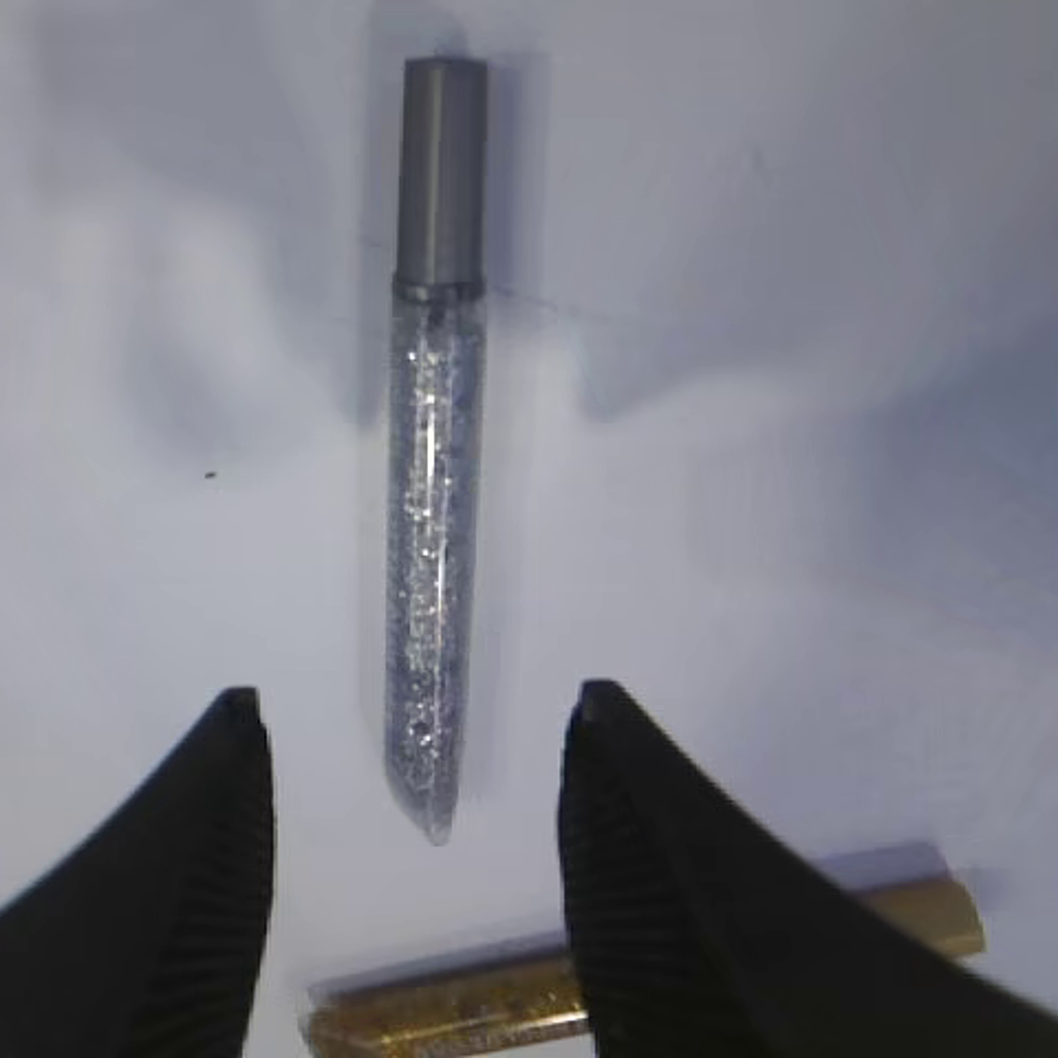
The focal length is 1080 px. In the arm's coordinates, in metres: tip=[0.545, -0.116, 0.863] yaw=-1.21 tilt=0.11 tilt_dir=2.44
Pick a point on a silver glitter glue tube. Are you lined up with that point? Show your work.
Silver glitter glue tube: pixel (430, 510)
Spot straight below the gripper: (437, 489)
Offset right in the picture ≈ -0.001 m
Offset up in the picture ≈ -0.004 m
Picture right, in the arm's axes = (cos(yaw), sin(yaw)) = (cos(-1.21), sin(-1.21)) = (0.353, -0.936)
Picture up, in the arm's axes = (-sin(yaw), cos(yaw)) = (0.936, 0.353)
Move = offset right * picture right + offset up * picture up = -0.001 * (0.353, -0.936) + (-0.004) * (0.936, 0.353) = (-0.004, 0.000) m
Target = tip + move = (0.545, -0.116) + (-0.004, 0.000) = (0.541, -0.116) m
Length of the move = sqrt((-0.004)^2 + 0.000^2) = 0.004 m
Lined up (within 0.02 m)? 0.004 < 0.02, so yes
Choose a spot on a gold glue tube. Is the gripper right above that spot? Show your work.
Gold glue tube: pixel (501, 1006)
Spot straight below the gripper: (437, 489)
Offset right in the picture ≈ 0.015 m
Offset up in the picture ≈ -0.108 m
Picture right, in the arm's axes = (cos(yaw), sin(yaw)) = (cos(-1.21), sin(-1.21)) = (0.353, -0.936)
Picture up, in the arm's axes = (-sin(yaw), cos(yaw)) = (0.936, 0.353)
Move = offset right * picture right + offset up * picture up = 0.015 * (0.353, -0.936) + (-0.108) * (0.936, 0.353) = (-0.096, -0.052) m
Target = tip + move = (0.545, -0.116) + (-0.096, -0.052) = (0.449, -0.168) m
Length of the move = sqrt((-0.096)^2 + (-0.052)^2) = 0.109 m
Lined up (within 0.02 m)? 0.109 >= 0.02, so no
